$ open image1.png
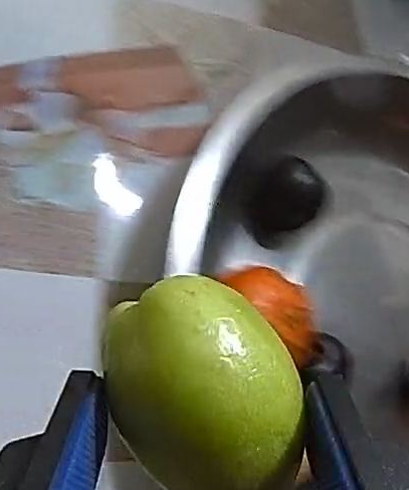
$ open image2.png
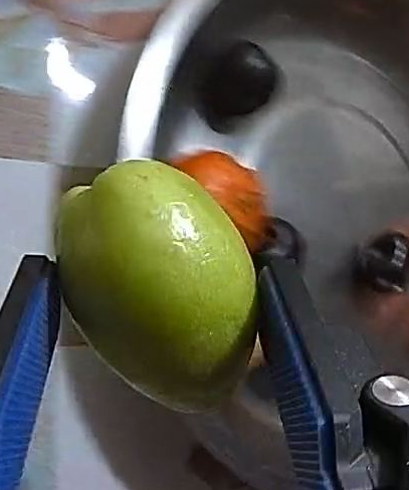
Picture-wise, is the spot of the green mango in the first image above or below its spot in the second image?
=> below
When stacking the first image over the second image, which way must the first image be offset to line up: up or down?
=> up
